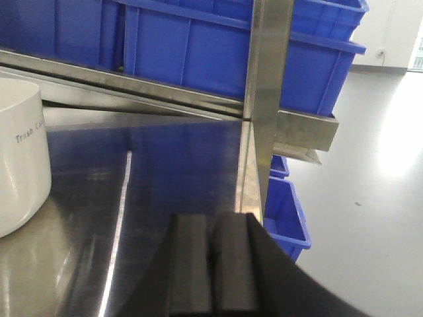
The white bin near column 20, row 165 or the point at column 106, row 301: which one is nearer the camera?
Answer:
the point at column 106, row 301
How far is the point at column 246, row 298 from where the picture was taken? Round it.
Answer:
approx. 8 cm
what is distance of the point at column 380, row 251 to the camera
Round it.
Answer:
approx. 145 cm
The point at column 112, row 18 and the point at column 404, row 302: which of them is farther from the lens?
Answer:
the point at column 404, row 302
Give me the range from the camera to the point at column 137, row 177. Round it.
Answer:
approx. 40 cm
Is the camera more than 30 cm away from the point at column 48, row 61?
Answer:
yes
